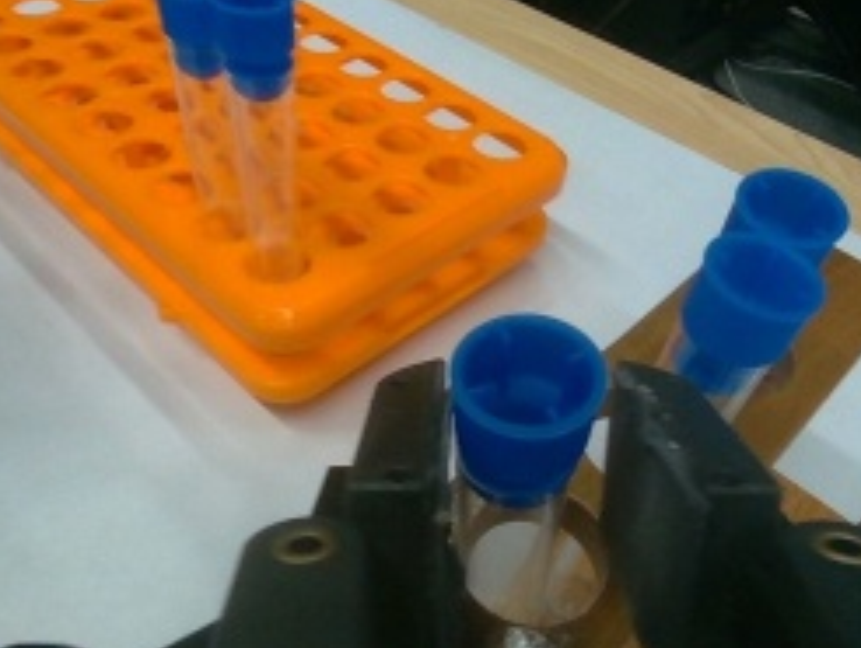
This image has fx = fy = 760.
The blue cap seen at column 530, row 376 has a width of 0.014 m.
The distance between the lens and the blue-capped tube seen at column 250, row 82 is 0.156 m.
Comparing the blue cap seen at column 530, row 376 and the orange rack, the more distant object is the orange rack.
